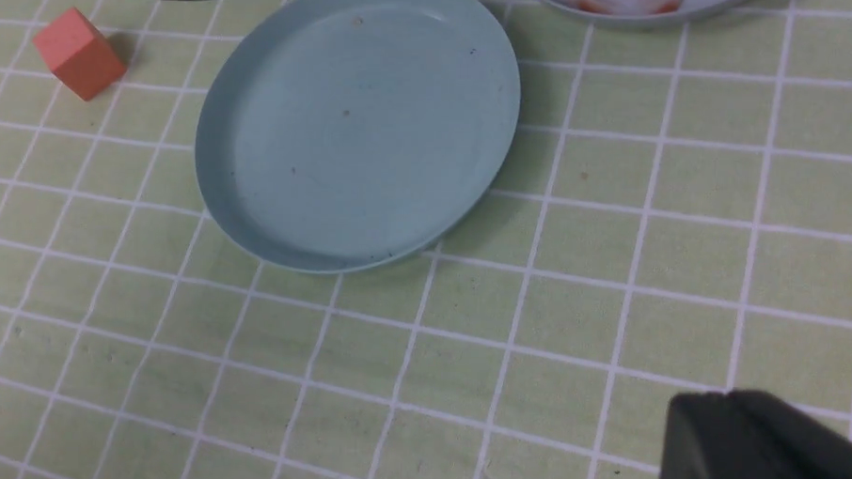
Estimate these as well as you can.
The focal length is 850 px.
For my lab report, what is the width of the sky-blue plate at pixel [363, 103]? Answer in inches. A rough figure will do.
7 inches
How far off is the sky-blue plate at pixel [363, 103] from whoever took this picture? Answer in inches. A rough figure will do.
19 inches
